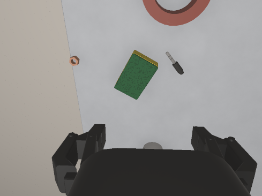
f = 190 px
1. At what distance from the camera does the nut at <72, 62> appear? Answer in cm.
43.5 centimeters
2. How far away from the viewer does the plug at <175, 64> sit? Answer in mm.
395 millimeters
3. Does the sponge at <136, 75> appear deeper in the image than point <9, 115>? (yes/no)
No
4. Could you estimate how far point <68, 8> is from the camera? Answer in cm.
37.8 centimeters
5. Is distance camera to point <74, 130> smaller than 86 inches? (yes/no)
Yes
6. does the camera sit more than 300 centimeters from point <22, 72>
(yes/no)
No
